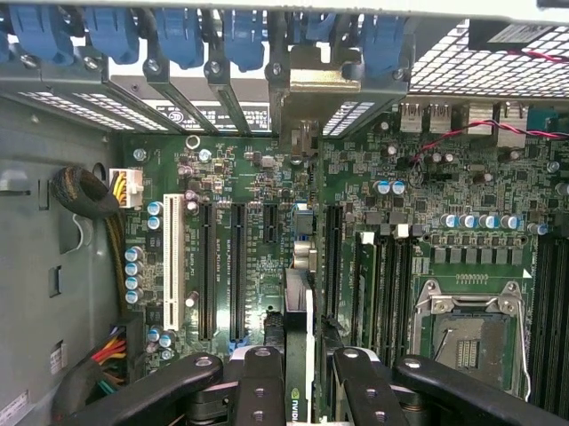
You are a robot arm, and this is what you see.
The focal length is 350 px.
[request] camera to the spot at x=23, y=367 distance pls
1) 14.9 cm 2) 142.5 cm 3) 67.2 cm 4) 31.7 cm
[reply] 1
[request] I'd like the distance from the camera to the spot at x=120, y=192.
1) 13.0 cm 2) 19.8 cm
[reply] 2
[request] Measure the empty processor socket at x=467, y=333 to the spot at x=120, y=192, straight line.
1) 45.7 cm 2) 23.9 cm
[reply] 2
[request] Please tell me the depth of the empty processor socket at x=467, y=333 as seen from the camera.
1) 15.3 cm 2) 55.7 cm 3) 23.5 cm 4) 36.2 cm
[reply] 3
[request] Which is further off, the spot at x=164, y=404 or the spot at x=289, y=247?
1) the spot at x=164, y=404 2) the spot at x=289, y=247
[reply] 2
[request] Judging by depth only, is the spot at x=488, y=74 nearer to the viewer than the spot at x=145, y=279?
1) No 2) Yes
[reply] 2
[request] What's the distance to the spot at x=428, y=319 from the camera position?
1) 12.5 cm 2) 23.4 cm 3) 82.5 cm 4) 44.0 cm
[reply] 2
